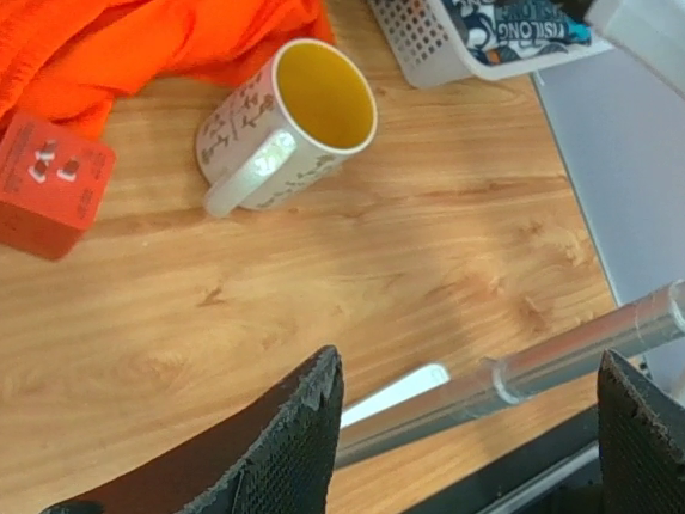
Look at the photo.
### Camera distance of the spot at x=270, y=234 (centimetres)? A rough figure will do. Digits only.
64

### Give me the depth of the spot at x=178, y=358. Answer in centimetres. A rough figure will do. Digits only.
56

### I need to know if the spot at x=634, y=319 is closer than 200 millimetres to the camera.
no

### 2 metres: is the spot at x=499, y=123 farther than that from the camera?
no

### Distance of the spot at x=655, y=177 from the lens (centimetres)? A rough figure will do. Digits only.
87

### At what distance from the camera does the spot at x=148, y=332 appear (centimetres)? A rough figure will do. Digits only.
56

